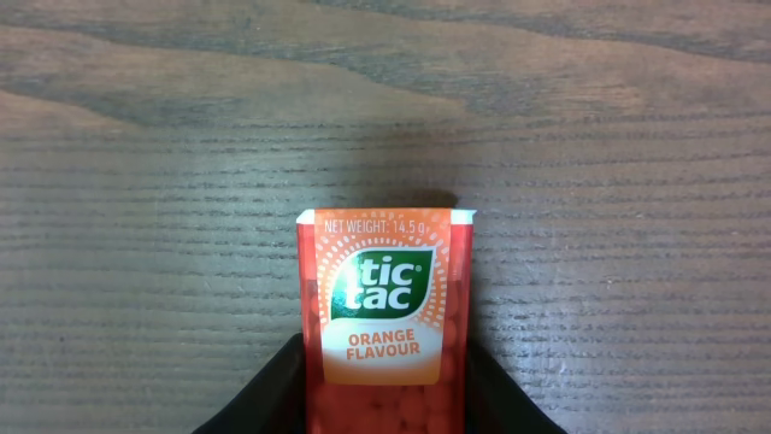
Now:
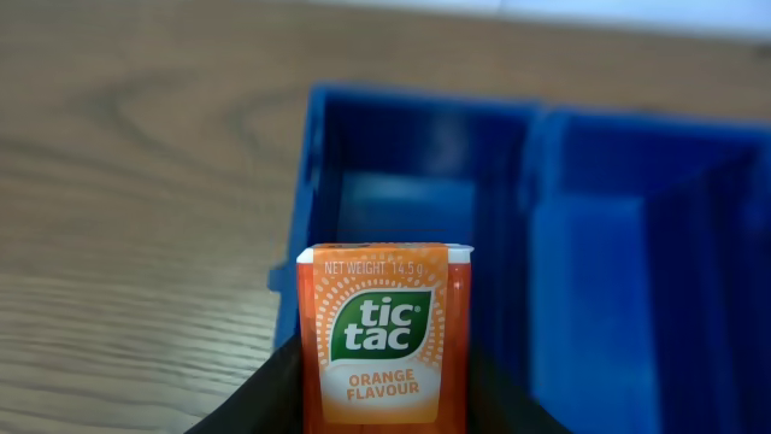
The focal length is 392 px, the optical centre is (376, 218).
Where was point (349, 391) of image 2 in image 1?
moved
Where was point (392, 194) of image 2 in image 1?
out of view
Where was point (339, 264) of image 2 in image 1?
moved
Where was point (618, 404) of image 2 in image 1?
out of view
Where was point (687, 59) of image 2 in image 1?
out of view
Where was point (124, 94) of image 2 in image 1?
out of view
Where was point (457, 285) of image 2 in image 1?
moved
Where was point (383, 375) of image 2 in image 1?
moved
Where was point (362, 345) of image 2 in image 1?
moved
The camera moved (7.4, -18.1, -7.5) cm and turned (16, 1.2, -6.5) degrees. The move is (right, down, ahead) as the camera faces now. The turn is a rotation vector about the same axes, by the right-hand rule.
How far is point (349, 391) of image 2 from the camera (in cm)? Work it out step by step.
Same point in image 1: it moved, so can't triangulate
Estimated depth: about 7.2 cm
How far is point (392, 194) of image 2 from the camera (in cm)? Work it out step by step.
Same point in image 1: out of view, so can't triangulate
Estimated depth: about 23.5 cm
